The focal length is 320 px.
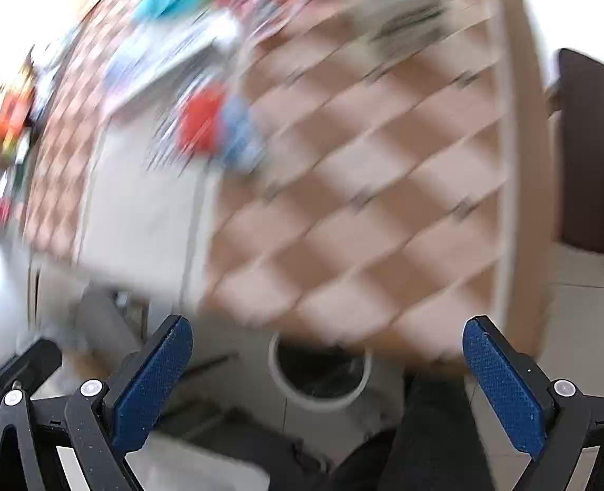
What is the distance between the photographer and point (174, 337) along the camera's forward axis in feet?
0.35

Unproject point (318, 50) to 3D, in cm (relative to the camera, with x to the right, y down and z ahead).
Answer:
(1.5, -20.8, 30.4)

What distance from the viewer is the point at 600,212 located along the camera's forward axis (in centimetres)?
42.6

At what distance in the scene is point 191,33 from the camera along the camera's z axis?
331 mm

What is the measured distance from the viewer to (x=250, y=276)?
1.033ft

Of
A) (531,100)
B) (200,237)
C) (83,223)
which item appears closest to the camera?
(531,100)

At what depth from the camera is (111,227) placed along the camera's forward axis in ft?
1.30

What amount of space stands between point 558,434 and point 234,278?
0.30 metres

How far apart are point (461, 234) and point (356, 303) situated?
0.11 metres

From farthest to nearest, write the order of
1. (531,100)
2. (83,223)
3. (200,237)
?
(83,223)
(200,237)
(531,100)

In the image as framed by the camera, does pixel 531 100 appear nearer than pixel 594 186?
Yes

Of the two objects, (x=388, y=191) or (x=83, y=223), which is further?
(x=83, y=223)

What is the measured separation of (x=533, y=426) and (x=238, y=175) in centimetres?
31.8

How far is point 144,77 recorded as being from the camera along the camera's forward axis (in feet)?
1.17

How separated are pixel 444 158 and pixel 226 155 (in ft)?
0.64

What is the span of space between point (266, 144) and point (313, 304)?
0.534ft

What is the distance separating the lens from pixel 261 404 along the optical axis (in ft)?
3.78

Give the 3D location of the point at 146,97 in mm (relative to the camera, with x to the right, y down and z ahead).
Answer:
(-219, -199, 379)

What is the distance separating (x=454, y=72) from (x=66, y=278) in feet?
3.90

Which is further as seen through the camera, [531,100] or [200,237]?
[200,237]

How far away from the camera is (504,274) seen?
0.23 m

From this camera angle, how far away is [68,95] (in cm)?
49.9

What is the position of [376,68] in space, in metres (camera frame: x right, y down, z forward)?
(0.071, -0.173, 0.281)
